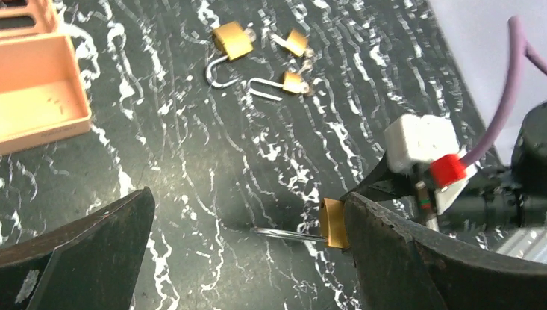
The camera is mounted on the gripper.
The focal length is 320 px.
Question: depth of the spot at pixel column 418, row 244
In millimetres, please. Reply in plain English.
Answer: The depth of the spot at pixel column 418, row 244 is 85mm.

Question: Less than 520mm from the camera: is that where the orange plastic organiser located at column 15, row 100 is?
Answer: yes

Question: What distance is the spot at pixel column 239, row 151 from the camera at in millimetres? Reply in plain English.
Answer: The distance from the camera to the spot at pixel column 239, row 151 comes out to 417mm.

Question: What's the z-distance of the spot at pixel column 31, row 249 from the camera in millimetres? Reply in plain English.
Answer: The range from the camera to the spot at pixel column 31, row 249 is 74mm.

Question: Which has the larger distance to the camera, the spot at pixel column 380, row 220 or the spot at pixel column 321, row 247? Reply in plain English.
Answer: Of the spot at pixel column 380, row 220 and the spot at pixel column 321, row 247, the one with the larger depth is the spot at pixel column 321, row 247.

Question: Given 42mm, is the spot at pixel column 433, row 234 nearer the camera than that?
Answer: no

Question: How far from the camera would you say the spot at pixel column 391, row 45 is in millimetres? Reply in plain English.
Answer: Measured from the camera, the spot at pixel column 391, row 45 is 627mm away.

Question: dist the orange plastic organiser located at column 15, row 100 to the spot at pixel column 31, row 249 in millimetres? Reply in plain English.
Answer: Measured in 3D, the distance from the orange plastic organiser located at column 15, row 100 to the spot at pixel column 31, row 249 is 313mm.

